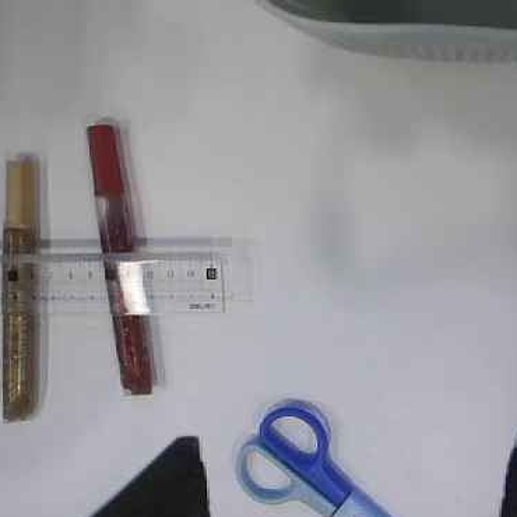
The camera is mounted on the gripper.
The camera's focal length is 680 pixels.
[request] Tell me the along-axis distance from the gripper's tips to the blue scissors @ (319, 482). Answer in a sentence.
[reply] Measured along the approach axis, the fingertips are short of the blue scissors @ (319, 482) by 0.168 metres.
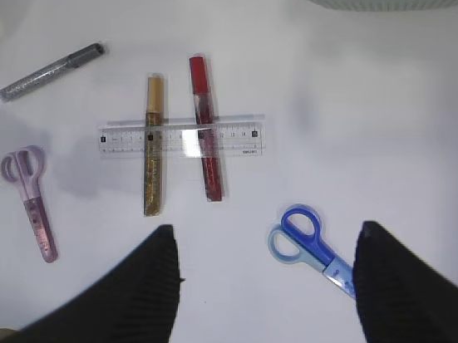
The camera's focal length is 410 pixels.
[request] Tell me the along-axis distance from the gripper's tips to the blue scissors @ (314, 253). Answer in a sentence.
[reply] Measured along the approach axis, the fingertips are short of the blue scissors @ (314, 253) by 0.178 metres.
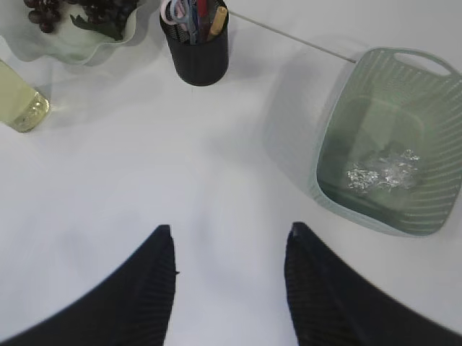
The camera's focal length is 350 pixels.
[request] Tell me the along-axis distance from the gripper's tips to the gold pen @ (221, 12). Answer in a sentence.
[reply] Measured along the approach axis, the fingertips are short of the gold pen @ (221, 12) by 0.336 metres.
